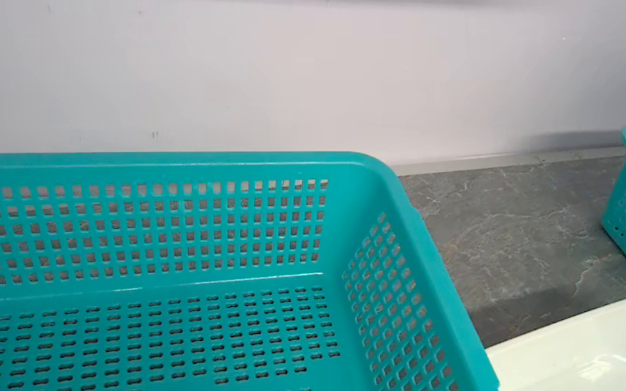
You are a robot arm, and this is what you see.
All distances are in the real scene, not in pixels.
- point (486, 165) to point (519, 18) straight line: 16.0 centimeters.
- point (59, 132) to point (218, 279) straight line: 19.2 centimeters.
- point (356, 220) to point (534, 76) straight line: 33.4 centimeters.
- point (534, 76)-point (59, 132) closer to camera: Point (59, 132).
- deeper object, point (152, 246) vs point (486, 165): Point (486, 165).
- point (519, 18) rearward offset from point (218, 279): 12.9 centimeters.
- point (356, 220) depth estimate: 39.4 centimeters.
